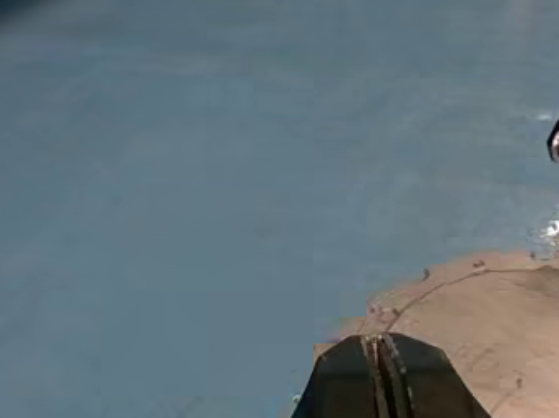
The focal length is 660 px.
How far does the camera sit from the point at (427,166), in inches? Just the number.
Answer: 11
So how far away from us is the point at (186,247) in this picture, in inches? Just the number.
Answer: 10
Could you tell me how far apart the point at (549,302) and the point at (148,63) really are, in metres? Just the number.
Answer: 0.29
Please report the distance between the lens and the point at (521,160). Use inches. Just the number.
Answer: 11
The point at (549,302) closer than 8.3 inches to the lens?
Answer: Yes.
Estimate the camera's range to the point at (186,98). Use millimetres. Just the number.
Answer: 337
